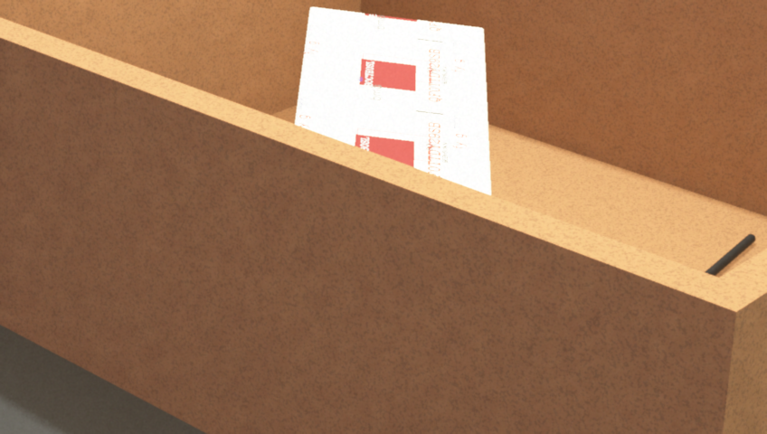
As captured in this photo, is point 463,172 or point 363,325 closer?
point 363,325

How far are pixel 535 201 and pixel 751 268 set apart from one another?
0.323 metres

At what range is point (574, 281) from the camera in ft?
1.586

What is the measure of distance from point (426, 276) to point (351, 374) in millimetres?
53

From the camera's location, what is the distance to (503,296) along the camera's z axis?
0.503 meters

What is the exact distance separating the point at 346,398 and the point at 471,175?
9.2cm

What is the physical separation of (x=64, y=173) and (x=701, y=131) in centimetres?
30.2

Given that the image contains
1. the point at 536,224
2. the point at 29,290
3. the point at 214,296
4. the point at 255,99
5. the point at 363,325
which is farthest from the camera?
the point at 255,99

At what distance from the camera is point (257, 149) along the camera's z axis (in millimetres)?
554

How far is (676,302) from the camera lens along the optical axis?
462 millimetres

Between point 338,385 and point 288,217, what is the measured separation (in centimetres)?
5.6

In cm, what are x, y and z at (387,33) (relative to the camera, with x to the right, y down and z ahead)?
(0.2, -7.0, 68.1)

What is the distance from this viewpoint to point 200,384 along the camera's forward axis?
0.612 meters

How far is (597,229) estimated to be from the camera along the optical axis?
768mm

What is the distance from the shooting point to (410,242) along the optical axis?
20.53 inches

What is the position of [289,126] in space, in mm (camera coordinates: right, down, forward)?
(-29, -28, 558)

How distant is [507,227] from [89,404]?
20.8cm

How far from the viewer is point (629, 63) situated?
31.75 inches

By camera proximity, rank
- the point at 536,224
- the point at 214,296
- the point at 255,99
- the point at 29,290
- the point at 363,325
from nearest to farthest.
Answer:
the point at 536,224
the point at 363,325
the point at 214,296
the point at 29,290
the point at 255,99

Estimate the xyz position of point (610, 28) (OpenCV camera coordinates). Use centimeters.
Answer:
(10.2, -8.5, 80.8)

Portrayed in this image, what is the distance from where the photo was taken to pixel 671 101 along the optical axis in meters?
0.797

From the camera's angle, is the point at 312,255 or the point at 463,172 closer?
the point at 312,255
